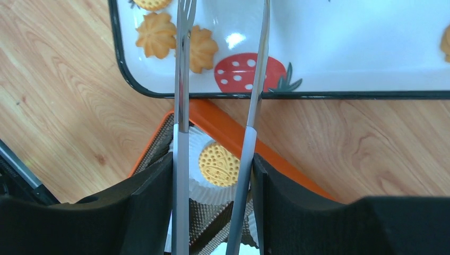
After the wrist spins the camera 360 degrees about its viewing axis, where does the strawberry-print plate at (x=355, y=49) appear, right or left?
Right

The cookie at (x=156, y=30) would end up on which side, right or left, if the picture were turned through 180°?
Right

After a quarter turn to the right, which edge would the strawberry-print plate at (x=355, y=49) be closer to, the top or bottom?
Bottom

I want a half-size crop that excludes the cookie. Which half do I discard, left or right?
Left

